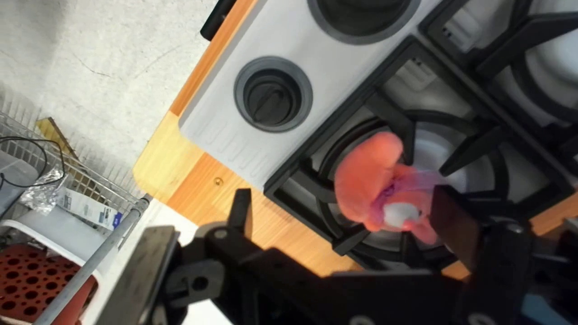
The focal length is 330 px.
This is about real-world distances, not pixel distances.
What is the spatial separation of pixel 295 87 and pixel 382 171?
68 mm

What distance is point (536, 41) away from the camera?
14.8 centimetres

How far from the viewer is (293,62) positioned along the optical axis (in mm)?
187

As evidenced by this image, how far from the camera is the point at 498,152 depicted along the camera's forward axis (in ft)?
0.587

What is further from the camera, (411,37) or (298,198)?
(298,198)

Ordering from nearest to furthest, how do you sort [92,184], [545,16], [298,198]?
1. [545,16]
2. [298,198]
3. [92,184]

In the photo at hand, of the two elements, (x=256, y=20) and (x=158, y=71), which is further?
(x=158, y=71)

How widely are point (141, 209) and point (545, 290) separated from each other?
88.4cm

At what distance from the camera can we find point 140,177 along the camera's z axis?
26.4cm

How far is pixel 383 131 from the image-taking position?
0.182 m

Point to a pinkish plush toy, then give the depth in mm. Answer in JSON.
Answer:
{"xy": [368, 180], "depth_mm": 179}

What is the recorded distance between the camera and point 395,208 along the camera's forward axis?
179 mm

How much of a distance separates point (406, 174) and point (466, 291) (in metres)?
0.113

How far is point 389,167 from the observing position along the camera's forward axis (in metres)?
0.178

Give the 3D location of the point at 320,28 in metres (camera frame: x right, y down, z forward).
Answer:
(0.017, -0.072, 0.176)

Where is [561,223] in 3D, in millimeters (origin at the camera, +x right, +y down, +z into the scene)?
(187, 41, 226)

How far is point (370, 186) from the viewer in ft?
0.588

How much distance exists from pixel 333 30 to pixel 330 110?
0.045 m

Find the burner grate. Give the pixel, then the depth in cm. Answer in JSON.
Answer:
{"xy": [341, 113], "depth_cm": 18.9}
